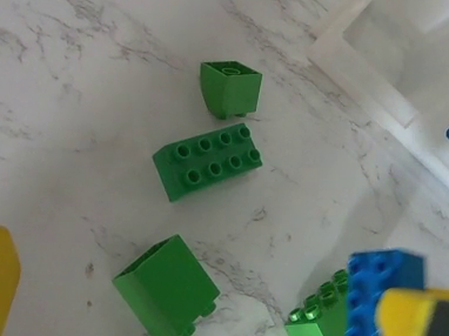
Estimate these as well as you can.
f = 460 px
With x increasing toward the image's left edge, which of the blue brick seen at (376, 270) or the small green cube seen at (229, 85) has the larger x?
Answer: the small green cube
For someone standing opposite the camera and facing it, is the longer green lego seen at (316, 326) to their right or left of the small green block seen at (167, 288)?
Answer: left
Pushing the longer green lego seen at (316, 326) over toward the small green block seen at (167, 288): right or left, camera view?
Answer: left
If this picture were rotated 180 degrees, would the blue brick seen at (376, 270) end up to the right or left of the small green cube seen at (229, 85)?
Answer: left
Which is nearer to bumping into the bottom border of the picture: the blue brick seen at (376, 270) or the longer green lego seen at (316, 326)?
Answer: the longer green lego
